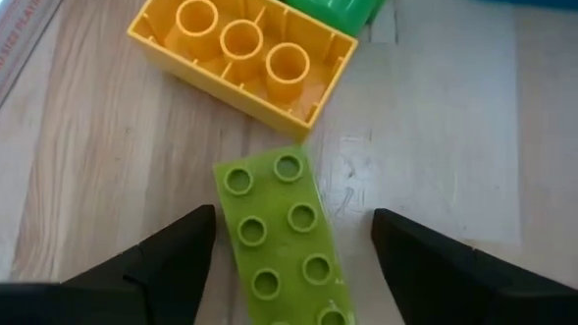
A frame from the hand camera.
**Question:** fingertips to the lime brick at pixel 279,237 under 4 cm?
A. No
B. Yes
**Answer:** B

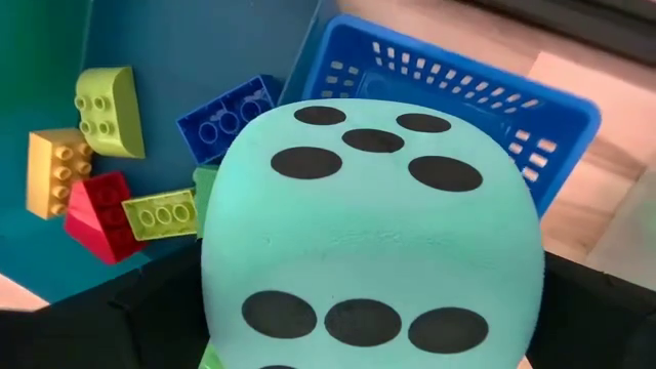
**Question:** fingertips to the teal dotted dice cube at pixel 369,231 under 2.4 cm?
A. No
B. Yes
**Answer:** A

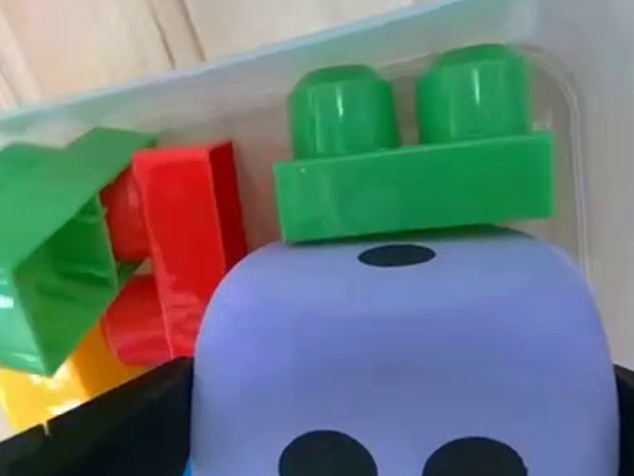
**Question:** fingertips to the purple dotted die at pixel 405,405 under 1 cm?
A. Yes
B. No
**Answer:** B

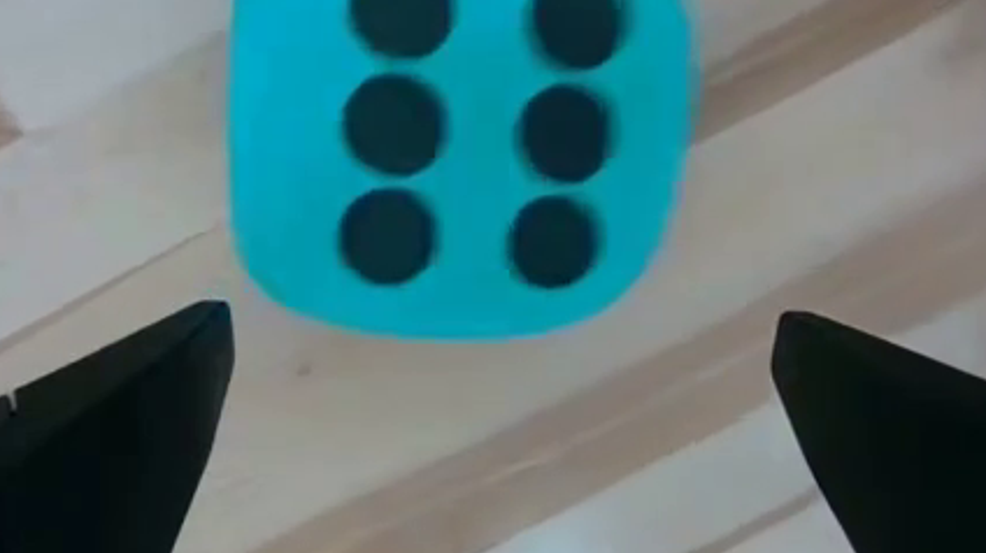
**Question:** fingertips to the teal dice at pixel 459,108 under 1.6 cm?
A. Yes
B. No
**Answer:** B

